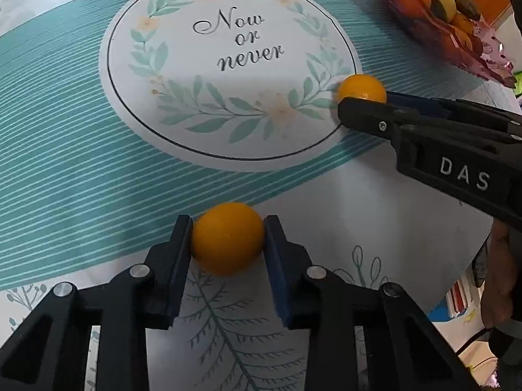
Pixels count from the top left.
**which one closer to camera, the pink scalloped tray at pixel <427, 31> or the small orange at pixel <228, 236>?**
The small orange, it seems.

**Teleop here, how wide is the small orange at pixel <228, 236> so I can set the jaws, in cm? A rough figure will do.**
3 centimetres

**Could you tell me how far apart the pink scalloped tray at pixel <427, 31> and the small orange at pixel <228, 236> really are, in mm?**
My estimate is 239 millimetres.

